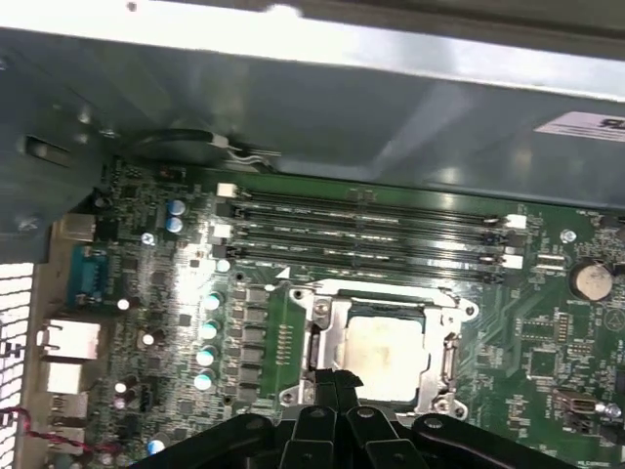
Estimate the distance from the camera to the cpu cover at column 386, row 298. In inches, please. Answer: 8.2 in
Check the photo: how much farther is point column 151, row 448 than point column 216, row 450? In inches, please. Answer: 4.1 in
Find out if point column 230, row 239 is farther than 4 in from the camera Answer: yes
